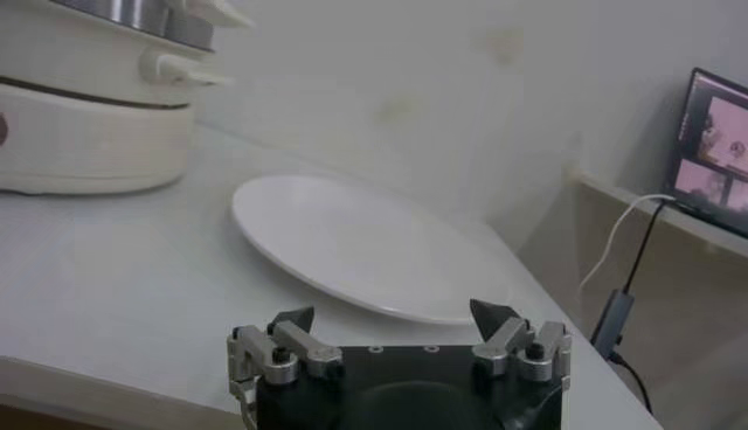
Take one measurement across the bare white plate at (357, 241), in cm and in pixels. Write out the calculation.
True span ~ 29.0 cm
Edge pixels: (233, 202), (508, 294)
Span in pixels = sqrt((508 - 233)**2 + (294 - 202)**2) = 290 px
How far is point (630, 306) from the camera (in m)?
0.523
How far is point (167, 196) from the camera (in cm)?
40.3
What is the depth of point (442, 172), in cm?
77.1
